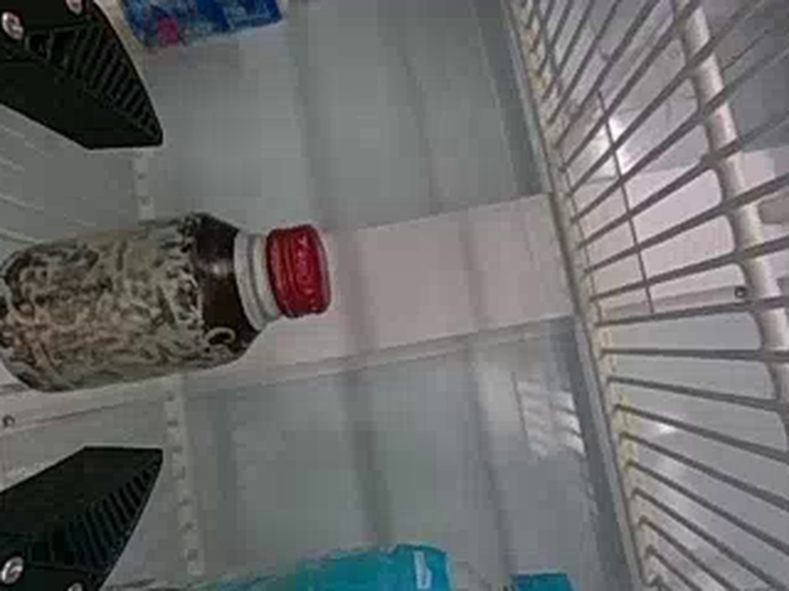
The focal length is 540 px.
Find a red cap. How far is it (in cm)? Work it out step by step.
Location: (297, 264)
Edge pixels: (292, 229), (304, 314)
Span in the image = sqrt((304 - 292)^2 + (314 - 229)^2) = 86 px
True span ≈ 3.4 cm
Distance from the camera = focal length * true span / span in the image = 540 * 3.4 / 86 = 21.3 cm
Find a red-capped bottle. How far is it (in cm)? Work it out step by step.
Location: (144, 301)
Edge pixels: (145, 226), (172, 371)
Span in the image = sqrt((172 - 145)^2 + (371 - 226)^2) = 147 px
True span ≈ 5.8 cm
Distance from the camera = focal length * true span / span in the image = 540 * 5.8 / 147 = 21.3 cm
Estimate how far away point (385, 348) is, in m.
0.364
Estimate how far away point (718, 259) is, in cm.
19.0
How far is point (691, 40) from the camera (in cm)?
18.3
